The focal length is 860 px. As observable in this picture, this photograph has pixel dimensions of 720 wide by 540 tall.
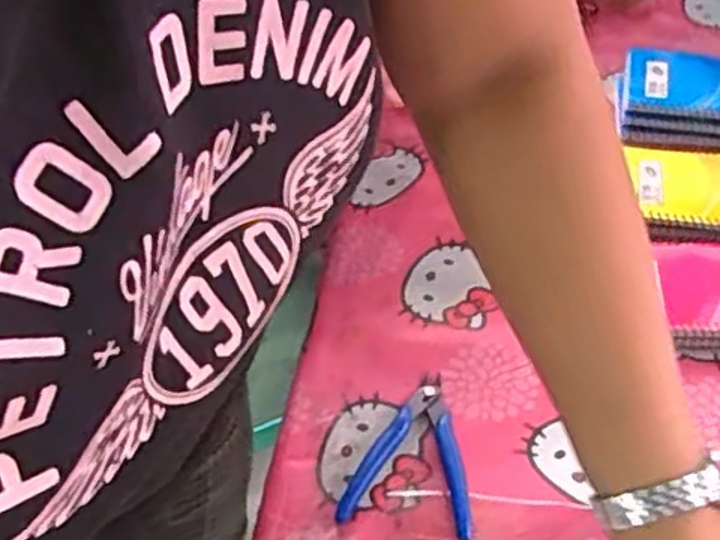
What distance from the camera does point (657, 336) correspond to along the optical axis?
37.6 cm

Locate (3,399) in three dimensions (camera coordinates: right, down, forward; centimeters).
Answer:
(-8.9, 3.3, 22.1)

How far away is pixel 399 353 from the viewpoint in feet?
2.022

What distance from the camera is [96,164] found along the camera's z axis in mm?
232

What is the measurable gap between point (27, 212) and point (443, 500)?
15.14 inches

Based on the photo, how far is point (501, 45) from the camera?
0.346 meters

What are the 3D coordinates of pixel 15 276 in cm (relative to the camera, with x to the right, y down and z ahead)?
(-8.7, 0.2, 22.4)

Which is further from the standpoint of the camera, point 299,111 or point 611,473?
point 611,473

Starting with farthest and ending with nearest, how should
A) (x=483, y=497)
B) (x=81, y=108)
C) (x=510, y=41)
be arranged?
(x=483, y=497) > (x=510, y=41) > (x=81, y=108)

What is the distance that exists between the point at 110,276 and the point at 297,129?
83mm

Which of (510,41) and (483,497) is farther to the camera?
(483,497)

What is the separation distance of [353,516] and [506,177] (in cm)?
26.7

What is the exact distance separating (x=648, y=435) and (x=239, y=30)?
245mm

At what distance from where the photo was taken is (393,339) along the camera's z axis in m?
0.624

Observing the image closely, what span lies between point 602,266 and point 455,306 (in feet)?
0.885

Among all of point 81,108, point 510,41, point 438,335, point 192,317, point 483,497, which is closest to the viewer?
point 81,108

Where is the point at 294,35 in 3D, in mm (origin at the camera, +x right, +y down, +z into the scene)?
(-20, -73, 268)

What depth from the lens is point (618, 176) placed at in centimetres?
37.4

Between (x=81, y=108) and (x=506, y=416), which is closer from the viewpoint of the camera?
(x=81, y=108)

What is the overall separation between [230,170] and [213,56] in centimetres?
3.7

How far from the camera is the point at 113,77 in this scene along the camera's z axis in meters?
0.224

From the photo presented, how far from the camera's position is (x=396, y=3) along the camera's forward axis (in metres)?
0.328

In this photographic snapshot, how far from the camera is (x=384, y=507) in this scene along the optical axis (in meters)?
0.544
